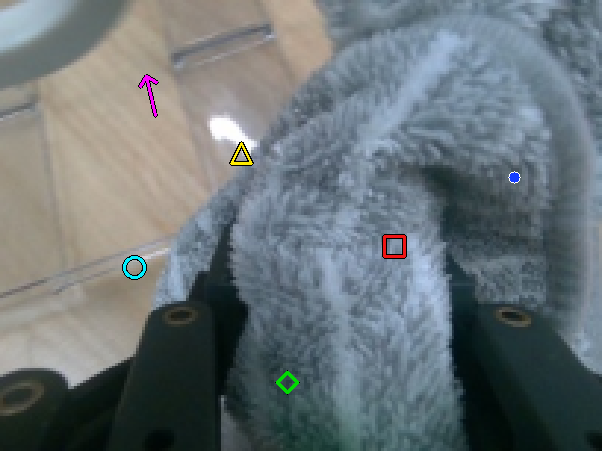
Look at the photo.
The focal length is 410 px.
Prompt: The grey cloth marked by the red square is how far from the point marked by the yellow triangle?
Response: About 8.9 centimetres.

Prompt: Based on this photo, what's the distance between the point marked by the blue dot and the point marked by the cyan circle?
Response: About 11.5 centimetres.

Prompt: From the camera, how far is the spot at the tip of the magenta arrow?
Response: About 16.0 centimetres.

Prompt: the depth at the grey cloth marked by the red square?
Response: About 7.4 centimetres.

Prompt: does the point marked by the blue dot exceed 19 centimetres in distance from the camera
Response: Nope.

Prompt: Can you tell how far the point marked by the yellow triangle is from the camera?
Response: About 14.8 centimetres.

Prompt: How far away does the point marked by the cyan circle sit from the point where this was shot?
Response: About 13.6 centimetres.

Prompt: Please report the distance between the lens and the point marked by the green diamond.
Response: About 6.9 centimetres.

